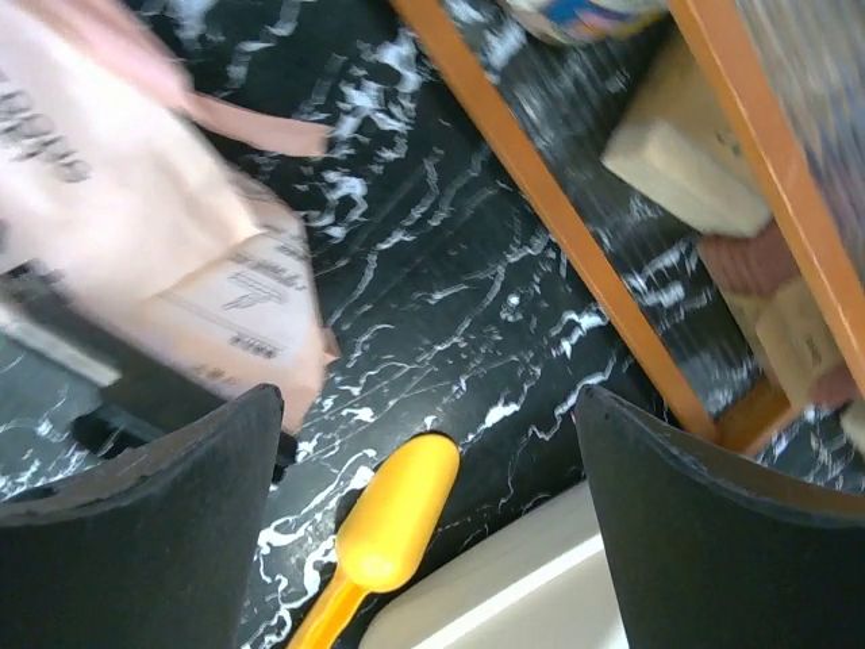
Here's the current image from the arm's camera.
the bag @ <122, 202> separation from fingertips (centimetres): 14.2
